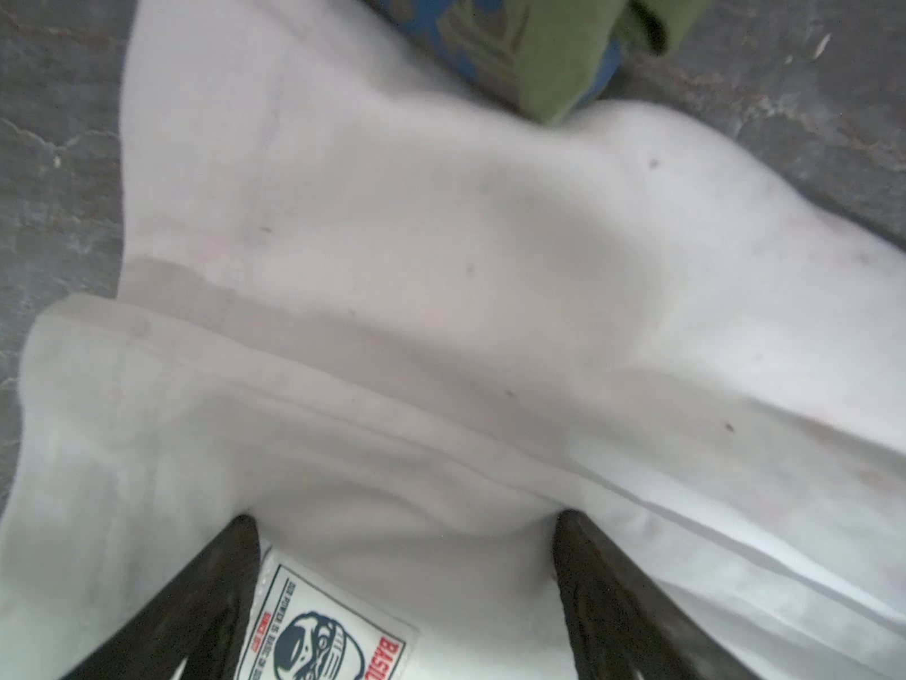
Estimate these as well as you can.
Which way, left or right, should the cloth at x=537, y=50 be dragged across the image to reach the small sewn label at x=318, y=634? Answer: left
The cloth at x=537, y=50 stays where it is. Does the small sewn label at x=318, y=634 need to move up or down in the image to get there? Answer: up
The cloth at x=537, y=50 stays put while the small sewn label at x=318, y=634 is moved to it. Is that move closer to the camera or farther from the camera? Answer: closer
